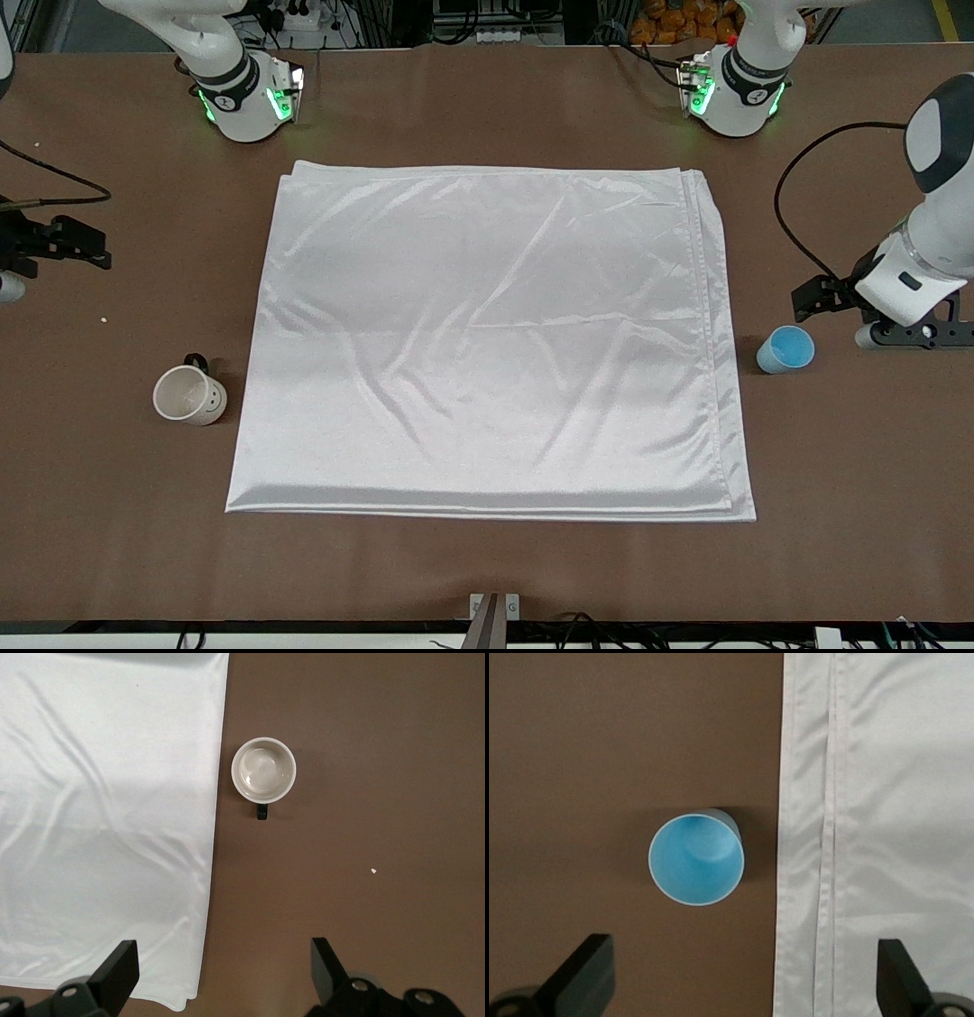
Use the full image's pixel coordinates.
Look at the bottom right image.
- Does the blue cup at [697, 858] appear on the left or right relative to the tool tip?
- For the blue cup at [697, 858], it's left.
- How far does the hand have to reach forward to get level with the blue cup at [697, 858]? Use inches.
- It's 10.8 inches.
